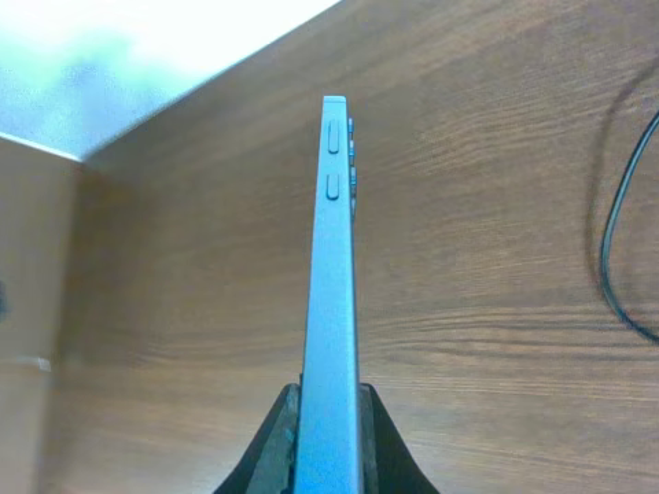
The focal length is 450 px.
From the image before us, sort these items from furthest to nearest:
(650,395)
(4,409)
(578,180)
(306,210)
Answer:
(4,409)
(306,210)
(578,180)
(650,395)

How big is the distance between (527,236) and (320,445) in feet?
1.055

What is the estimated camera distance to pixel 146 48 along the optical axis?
0.606 m

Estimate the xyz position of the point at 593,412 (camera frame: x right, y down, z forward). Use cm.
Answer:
(17.4, 10.9, 29.6)

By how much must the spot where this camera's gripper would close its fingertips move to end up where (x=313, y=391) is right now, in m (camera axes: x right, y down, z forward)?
(0.000, -0.012, -0.025)

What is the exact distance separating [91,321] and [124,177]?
10.11 inches

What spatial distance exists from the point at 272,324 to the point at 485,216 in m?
0.251

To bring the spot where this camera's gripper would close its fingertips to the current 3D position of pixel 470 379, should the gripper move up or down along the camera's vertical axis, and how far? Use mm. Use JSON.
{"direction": "down", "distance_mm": 69}

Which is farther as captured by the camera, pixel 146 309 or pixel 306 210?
pixel 146 309

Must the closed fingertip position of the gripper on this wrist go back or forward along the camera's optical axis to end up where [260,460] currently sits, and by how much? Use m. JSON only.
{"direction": "back", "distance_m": 0.033}

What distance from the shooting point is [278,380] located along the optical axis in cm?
46.9

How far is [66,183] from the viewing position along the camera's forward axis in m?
0.899

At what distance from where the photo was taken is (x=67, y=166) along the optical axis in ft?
2.970

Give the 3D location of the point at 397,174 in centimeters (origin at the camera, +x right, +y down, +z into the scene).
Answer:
(6.5, -6.9, 43.0)

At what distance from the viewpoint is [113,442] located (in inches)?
24.88

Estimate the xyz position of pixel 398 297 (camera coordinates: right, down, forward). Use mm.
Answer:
(62, 45, 402)

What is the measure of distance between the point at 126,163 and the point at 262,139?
1.161ft

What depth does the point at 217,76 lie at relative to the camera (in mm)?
661

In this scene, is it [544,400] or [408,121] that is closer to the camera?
[544,400]

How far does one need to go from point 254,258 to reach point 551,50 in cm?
36.1

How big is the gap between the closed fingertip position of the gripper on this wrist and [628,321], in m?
0.282

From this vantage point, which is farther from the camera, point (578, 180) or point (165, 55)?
point (165, 55)

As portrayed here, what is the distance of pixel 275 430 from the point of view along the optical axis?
7.1 cm

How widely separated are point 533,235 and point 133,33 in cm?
54.8

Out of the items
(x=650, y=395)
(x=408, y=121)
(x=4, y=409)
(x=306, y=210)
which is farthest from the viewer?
(x=4, y=409)

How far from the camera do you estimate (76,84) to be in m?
0.679

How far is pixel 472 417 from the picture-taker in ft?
1.120
